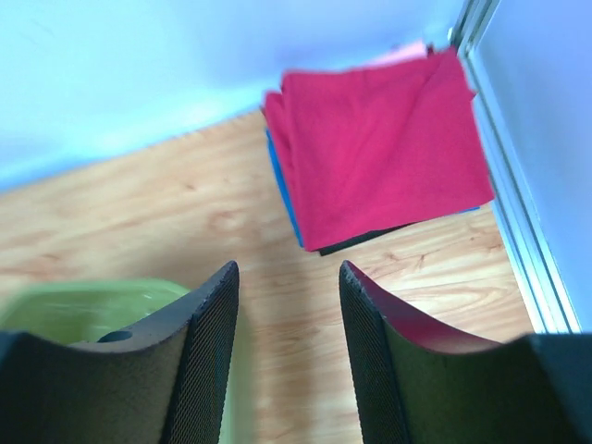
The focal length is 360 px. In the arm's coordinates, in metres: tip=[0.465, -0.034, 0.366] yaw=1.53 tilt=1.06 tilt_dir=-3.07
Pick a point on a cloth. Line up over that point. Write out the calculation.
Cloth: at (379, 150)
Spot straight below the gripper: (339, 282)
Error right in the image ≈ 0.055 m
Error up in the image ≈ 0.148 m
Image right, in the arm's axes = (cos(yaw), sin(yaw)) = (cos(1.53), sin(1.53)) = (0.041, 0.999)
Image up, in the arm's axes = (-sin(yaw), cos(yaw)) = (-0.999, 0.041)
Move = error right × image right + error up × image up = 0.055 × (0.041, 0.999) + 0.148 × (-0.999, 0.041) = (-0.146, 0.061) m
Target = tip + move = (0.465, -0.034) + (-0.146, 0.061) = (0.319, 0.027) m
Length of the move = √((-0.146)² + 0.061²) = 0.158 m
Lined up before moving (within 0.02 m)? 0.158 ≥ 0.02, so no
